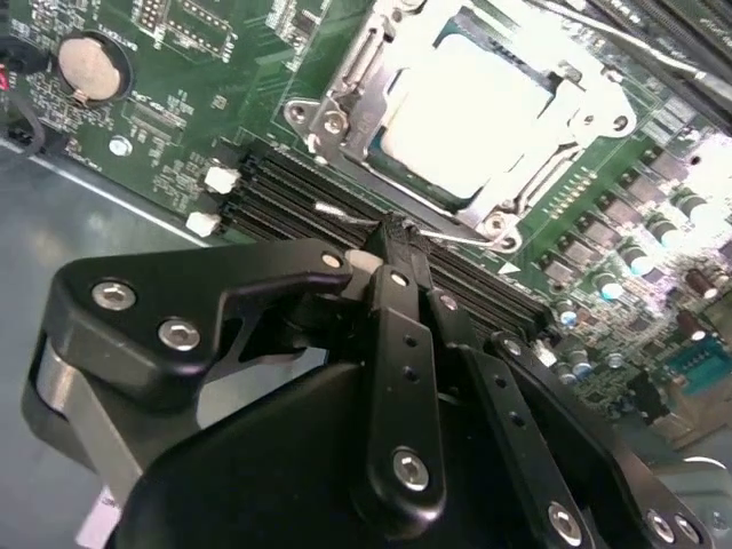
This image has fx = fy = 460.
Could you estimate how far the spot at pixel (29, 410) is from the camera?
7.7 centimetres.
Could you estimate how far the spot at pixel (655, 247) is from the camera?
17.6 centimetres.
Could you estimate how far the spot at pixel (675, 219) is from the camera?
16.9 centimetres.
